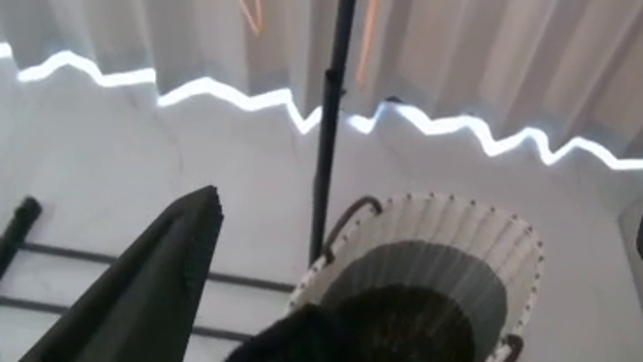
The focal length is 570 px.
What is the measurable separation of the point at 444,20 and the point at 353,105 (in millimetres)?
367

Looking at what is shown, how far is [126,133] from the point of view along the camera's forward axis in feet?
5.279

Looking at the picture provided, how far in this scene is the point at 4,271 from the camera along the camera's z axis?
1345 mm

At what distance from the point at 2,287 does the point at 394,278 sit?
871 millimetres

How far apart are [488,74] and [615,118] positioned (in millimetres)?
403

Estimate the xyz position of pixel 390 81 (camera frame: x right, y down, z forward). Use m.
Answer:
(0.203, -0.284, 1.626)

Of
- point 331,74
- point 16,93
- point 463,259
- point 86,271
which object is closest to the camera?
point 331,74

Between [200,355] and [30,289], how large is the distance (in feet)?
1.366

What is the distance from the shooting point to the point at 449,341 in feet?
3.954

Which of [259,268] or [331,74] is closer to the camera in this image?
[331,74]

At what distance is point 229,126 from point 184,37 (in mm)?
262

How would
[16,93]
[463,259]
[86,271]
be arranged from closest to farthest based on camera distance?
[463,259] → [86,271] → [16,93]

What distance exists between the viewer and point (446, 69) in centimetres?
152.7

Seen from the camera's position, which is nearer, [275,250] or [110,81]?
[275,250]

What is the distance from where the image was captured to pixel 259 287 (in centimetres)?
136.6

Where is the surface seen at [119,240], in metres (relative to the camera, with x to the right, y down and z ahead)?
(-0.478, 0.145, 1.413)

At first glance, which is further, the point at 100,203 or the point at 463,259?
the point at 100,203

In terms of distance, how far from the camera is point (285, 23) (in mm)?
1477

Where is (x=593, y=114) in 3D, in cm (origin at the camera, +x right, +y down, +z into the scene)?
(79.9, -19.7, 158.4)

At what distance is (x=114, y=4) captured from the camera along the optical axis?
149.4cm

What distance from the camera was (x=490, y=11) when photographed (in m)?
1.391

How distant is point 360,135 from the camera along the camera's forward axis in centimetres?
164.7

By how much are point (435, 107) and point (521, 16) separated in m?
0.369
